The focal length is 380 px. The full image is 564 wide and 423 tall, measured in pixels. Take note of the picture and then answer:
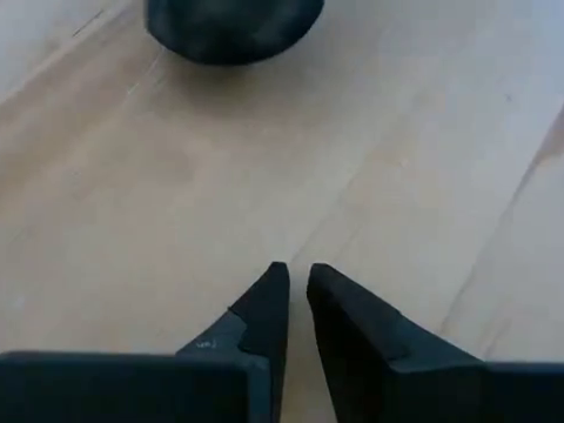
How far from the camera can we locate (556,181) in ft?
0.412

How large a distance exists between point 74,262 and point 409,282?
9.6 centimetres

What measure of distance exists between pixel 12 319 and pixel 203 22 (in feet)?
0.334

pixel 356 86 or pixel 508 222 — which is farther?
pixel 356 86

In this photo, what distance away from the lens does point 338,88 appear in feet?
0.457

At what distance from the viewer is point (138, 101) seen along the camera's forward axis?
0.133m

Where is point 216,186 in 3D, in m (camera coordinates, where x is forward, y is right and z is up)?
(0.120, -0.021, 0.008)

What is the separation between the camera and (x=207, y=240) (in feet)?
0.365

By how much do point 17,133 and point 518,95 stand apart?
6.98 inches

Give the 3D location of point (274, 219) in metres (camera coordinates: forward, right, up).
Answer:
(0.116, -0.003, -0.002)

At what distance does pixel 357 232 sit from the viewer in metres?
0.115

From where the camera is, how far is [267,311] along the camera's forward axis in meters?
0.074

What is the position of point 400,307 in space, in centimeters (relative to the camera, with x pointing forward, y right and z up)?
(10.6, 3.2, -2.6)

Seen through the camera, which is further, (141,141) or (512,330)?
(141,141)

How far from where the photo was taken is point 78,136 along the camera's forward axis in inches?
4.94

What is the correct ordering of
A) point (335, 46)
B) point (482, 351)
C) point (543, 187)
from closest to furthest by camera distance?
point (482, 351) < point (543, 187) < point (335, 46)

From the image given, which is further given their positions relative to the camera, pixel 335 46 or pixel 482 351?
pixel 335 46

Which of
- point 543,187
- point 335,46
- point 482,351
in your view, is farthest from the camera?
point 335,46

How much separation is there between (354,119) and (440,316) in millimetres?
69

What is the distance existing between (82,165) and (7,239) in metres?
0.032

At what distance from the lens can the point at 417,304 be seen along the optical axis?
106 millimetres

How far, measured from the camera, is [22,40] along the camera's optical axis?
145 millimetres

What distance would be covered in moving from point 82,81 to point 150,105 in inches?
1.18
